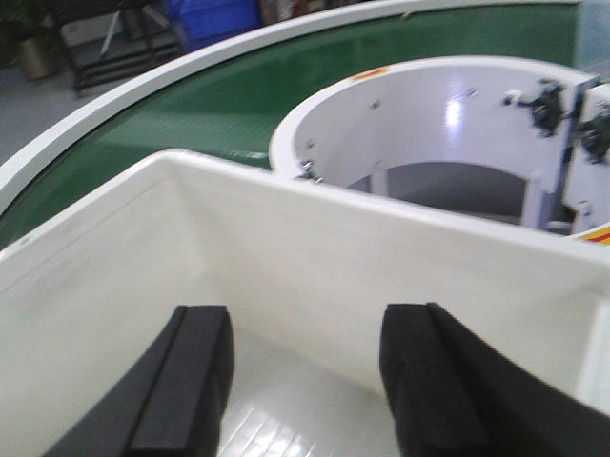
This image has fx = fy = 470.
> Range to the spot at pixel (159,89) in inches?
47.3in.
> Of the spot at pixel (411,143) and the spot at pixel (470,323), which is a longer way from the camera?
The spot at pixel (411,143).
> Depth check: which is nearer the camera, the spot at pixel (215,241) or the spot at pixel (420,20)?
The spot at pixel (215,241).
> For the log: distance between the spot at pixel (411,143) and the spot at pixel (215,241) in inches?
23.9in.
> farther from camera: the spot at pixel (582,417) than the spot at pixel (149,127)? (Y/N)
N.
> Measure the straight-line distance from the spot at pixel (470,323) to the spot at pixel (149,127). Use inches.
34.9in.
